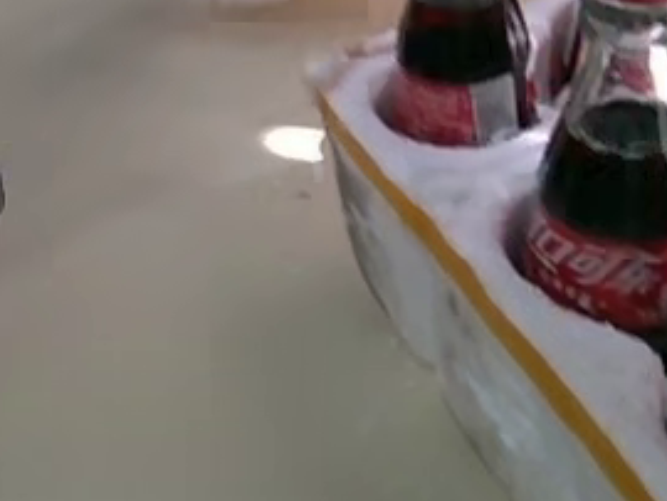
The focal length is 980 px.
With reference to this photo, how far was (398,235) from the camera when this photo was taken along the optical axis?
358 mm

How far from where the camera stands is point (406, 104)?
36.1 cm

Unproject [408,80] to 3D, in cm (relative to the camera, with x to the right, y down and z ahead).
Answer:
(2.7, -6.2, 35.7)

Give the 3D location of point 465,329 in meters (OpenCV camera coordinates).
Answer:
(0.041, 0.024, 0.327)

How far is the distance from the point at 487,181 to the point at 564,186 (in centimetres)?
5.0

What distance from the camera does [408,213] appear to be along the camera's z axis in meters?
0.34

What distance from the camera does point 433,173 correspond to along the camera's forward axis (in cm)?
34.3

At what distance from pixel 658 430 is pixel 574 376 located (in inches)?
0.93

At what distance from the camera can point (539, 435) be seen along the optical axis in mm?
303

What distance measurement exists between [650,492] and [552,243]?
3.05 inches

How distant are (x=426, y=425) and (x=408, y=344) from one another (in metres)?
0.03

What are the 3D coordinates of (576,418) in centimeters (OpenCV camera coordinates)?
(6.2, 4.3, 27.2)

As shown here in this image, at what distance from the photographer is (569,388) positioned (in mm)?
272

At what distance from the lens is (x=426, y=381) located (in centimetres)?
39.8

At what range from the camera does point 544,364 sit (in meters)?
0.28

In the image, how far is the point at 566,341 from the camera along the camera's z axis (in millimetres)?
283
